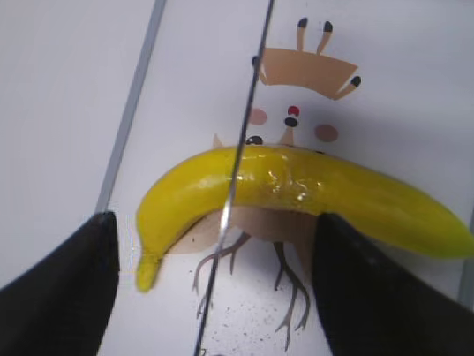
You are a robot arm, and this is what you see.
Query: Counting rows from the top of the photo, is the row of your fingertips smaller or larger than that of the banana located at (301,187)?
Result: Larger.
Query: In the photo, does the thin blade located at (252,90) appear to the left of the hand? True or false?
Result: False.
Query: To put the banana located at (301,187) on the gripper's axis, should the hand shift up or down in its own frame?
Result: Down.
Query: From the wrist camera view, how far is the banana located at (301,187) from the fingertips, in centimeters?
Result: 12.6 centimeters.
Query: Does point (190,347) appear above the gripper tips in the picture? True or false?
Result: False.
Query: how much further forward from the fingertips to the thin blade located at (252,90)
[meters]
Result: 0.173 meters.
